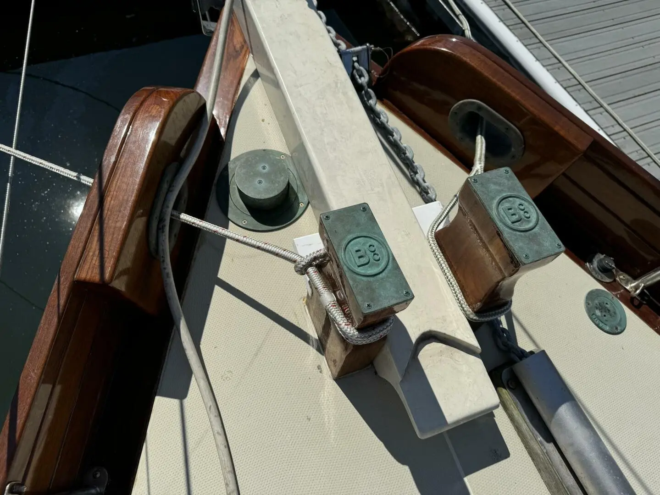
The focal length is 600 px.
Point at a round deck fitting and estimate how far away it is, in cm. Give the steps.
Location: (261, 190)
Edge pixels: (218, 181), (308, 201)
Span in pixels = √((308 − 218)² + (201 − 181)²) = 92 px
Actual span ≈ 18.9 cm
Distance from the camera = focal length × actual span / span in pixels = 600 × 18.9 / 92 = 123.3 cm
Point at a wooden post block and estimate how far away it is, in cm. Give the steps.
Location: (495, 238)
Edge pixels: (483, 310), (507, 168)
Span in pixels = √((507 − 483)² + (310 − 168)²) = 144 px
Actual span ≈ 22.2 cm
Distance from the camera = focal length × actual span / span in pixels = 600 × 22.2 / 144 = 92.5 cm
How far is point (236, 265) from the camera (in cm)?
119.7
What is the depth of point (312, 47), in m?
1.236
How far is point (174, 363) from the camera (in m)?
1.093
